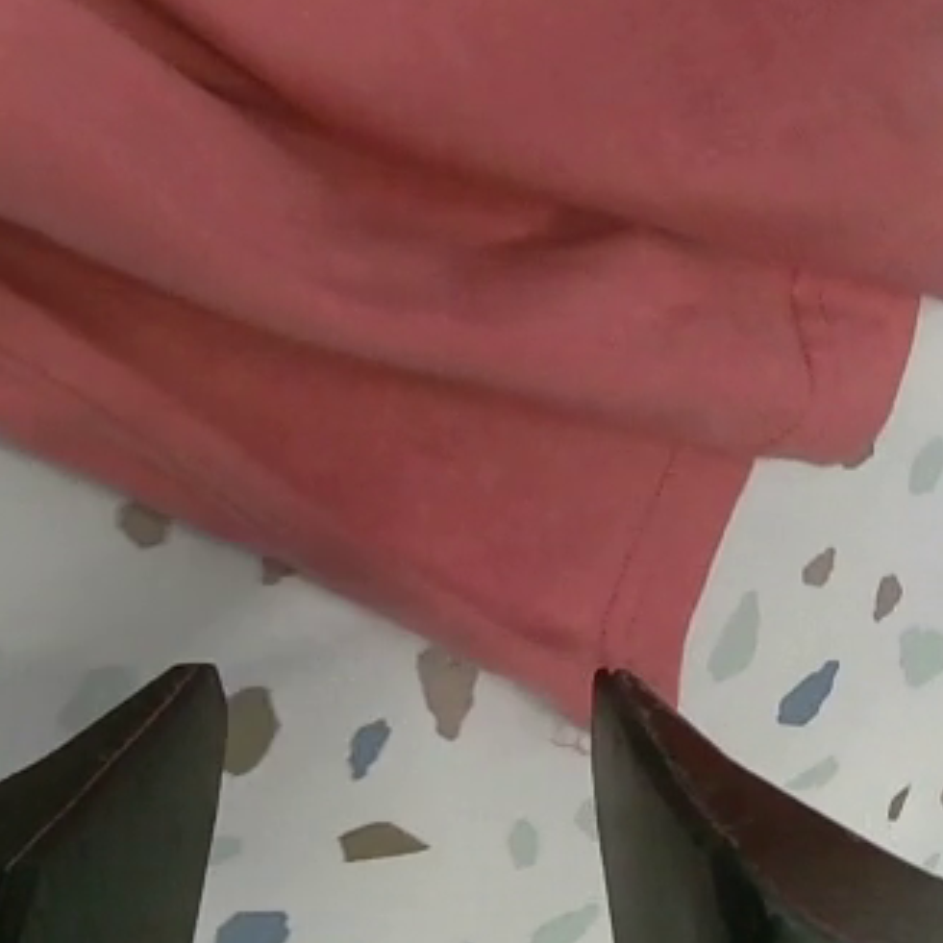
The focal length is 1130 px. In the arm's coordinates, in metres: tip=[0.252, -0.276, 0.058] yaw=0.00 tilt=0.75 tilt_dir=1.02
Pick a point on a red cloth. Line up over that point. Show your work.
Red cloth: pixel (399, 186)
Going straight down, the gripper lands at: (288, 594)
Gap right in the picture ≈ 0.015 m
Gap up in the picture ≈ 0.066 m
Picture right, in the arm's axes = (cos(yaw), sin(yaw)) = (cos(0.00), sin(0.00)) = (1.000, 0.000)
Picture up, in the arm's axes = (-sin(yaw), cos(yaw)) = (0.000, 1.000)
Move = gap right × picture right + gap up × picture up = 0.015 × (1.000, 0.000) + 0.066 × (0.000, 1.000) = (0.015, 0.066) m
Goal = tip + move = (0.252, -0.276) + (0.015, 0.066) = (0.267, -0.210) m
Length of the move = √(0.015² + 0.066²) = 0.068 m
Lined up before moving (within 0.02 m)? 0.068 ≥ 0.02, so no
